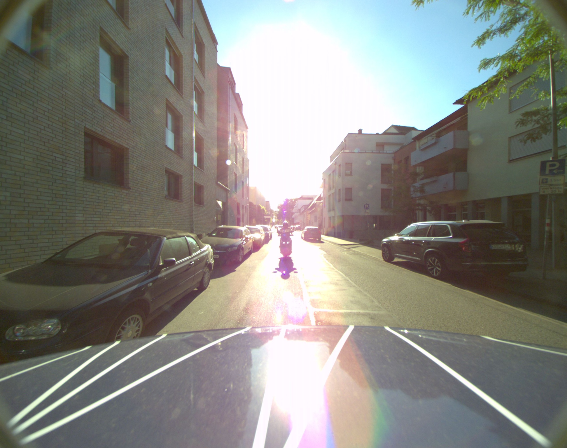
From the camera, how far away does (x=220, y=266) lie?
792cm

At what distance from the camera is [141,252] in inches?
122

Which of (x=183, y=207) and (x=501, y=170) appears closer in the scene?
(x=183, y=207)

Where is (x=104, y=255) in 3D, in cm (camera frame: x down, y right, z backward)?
(43, -265, -294)

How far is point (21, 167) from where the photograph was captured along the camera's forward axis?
3.77 m

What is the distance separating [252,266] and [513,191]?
14446 mm

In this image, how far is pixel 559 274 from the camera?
6256 millimetres

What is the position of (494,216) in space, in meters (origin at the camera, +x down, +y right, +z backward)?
(-0.62, 13.86, -13.13)

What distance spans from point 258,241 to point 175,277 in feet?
30.7

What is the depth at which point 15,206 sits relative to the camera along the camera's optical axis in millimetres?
3698

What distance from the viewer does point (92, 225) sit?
16.9 ft

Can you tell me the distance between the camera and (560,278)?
19.8 feet

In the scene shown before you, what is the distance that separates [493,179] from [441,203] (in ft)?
12.2

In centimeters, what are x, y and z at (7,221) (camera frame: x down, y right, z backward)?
(-9, -500, -359)

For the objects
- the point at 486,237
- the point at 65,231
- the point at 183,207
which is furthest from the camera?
the point at 183,207

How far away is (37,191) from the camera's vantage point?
4021 mm

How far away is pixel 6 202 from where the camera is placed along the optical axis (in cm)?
359

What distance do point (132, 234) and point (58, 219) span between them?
2145mm

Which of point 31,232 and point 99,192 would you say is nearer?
point 31,232

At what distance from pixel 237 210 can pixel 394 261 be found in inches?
622

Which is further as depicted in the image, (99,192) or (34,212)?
(99,192)

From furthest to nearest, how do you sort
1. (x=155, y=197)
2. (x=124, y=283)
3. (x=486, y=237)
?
(x=155, y=197) → (x=486, y=237) → (x=124, y=283)

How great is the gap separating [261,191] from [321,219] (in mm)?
15372
